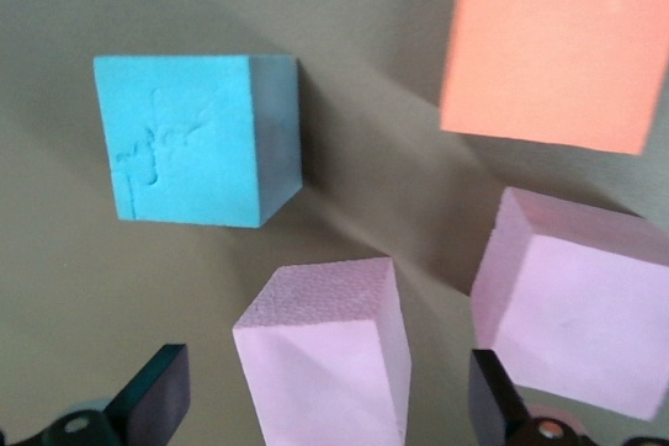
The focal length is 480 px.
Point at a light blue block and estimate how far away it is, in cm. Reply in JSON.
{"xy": [201, 128], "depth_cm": 16.9}
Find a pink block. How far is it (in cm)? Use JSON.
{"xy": [322, 344], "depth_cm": 18.4}
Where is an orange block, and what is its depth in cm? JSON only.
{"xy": [566, 24], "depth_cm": 14.0}
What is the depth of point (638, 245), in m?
0.171
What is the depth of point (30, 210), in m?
0.262
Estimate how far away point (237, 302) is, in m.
0.255
